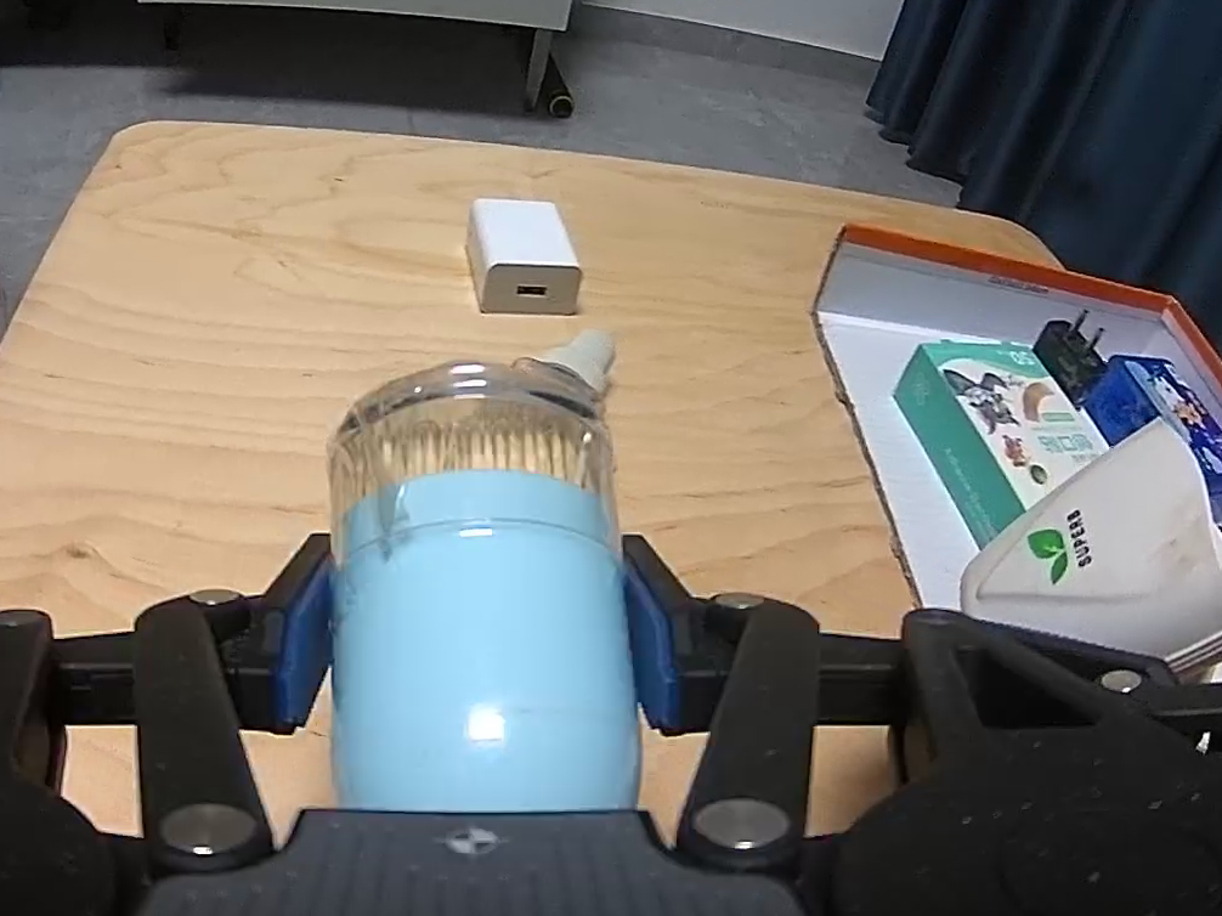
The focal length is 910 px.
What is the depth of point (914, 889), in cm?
4.7
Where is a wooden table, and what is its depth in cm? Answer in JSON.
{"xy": [241, 373], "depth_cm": 32.5}
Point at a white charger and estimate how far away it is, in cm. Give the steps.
Position in the image: (522, 272)
Edge pixels: (465, 255), (577, 258)
Span in pixels = √((577 − 465)² + (258 − 255)²) = 112 px
True span ≈ 4.6 cm
Depth = focal length × true span / span in pixels = 910 × 4.6 / 112 = 37.4 cm
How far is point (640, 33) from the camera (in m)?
1.691
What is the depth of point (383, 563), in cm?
12.4
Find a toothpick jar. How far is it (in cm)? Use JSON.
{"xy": [477, 567], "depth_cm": 12.0}
